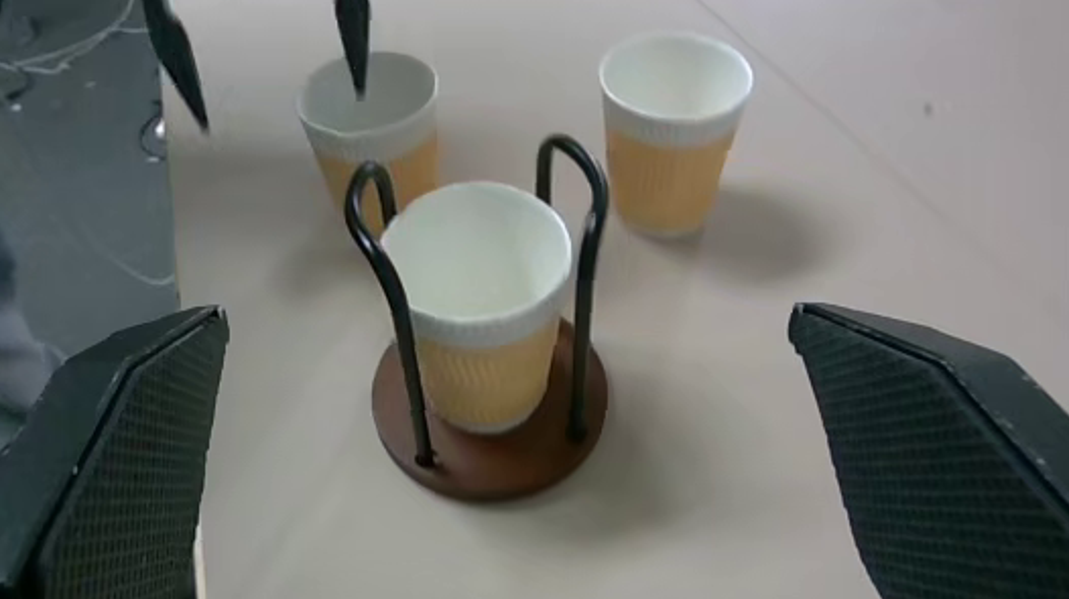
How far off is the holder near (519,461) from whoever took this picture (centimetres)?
The camera is 32.6 centimetres from the holder near (519,461).
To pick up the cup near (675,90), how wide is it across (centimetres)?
I'd say 6.0 centimetres.
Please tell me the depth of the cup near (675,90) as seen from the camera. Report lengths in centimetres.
40.9 centimetres from the camera.
